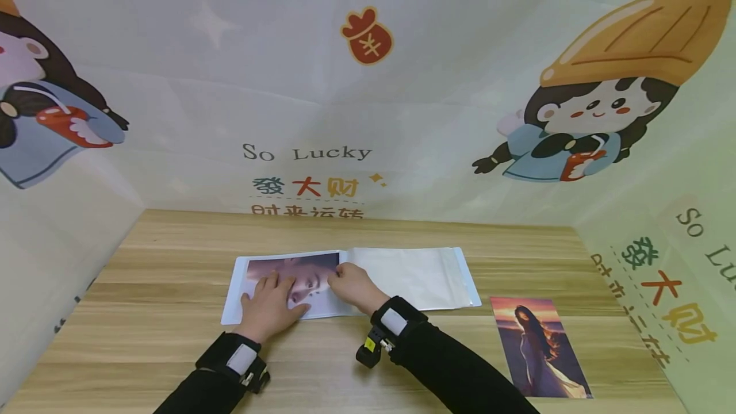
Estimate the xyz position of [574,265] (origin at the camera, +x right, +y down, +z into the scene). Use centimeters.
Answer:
(43.4, 14.6, 65.3)

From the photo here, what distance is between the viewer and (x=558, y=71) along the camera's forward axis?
0.396 m

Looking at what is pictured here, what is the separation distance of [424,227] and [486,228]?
151 millimetres

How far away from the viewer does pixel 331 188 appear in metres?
0.594

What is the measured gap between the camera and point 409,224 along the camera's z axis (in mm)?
698

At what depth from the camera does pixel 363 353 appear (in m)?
0.407

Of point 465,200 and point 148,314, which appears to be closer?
point 148,314

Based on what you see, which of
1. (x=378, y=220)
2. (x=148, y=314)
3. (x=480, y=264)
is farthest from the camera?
(x=378, y=220)

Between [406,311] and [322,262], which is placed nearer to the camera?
[406,311]

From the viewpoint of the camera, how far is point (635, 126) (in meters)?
0.487

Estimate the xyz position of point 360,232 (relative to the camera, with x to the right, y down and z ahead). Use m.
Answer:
(-0.037, 0.067, 0.661)

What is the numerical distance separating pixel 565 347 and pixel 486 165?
1.262 ft

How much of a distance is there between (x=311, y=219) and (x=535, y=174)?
1.572 ft

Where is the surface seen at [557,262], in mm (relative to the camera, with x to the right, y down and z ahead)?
(400, 140, 657)

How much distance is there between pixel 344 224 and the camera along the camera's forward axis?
26.90 inches

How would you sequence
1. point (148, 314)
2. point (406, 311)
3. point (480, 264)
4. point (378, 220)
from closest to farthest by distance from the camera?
point (406, 311), point (148, 314), point (480, 264), point (378, 220)

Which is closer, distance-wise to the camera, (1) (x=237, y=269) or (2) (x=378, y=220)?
(1) (x=237, y=269)

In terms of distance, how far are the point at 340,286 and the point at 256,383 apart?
0.591 ft

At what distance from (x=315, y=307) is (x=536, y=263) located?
481mm

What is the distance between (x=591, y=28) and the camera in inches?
13.95

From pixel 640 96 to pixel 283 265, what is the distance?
0.661m

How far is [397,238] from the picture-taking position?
652 millimetres

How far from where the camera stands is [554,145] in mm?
506
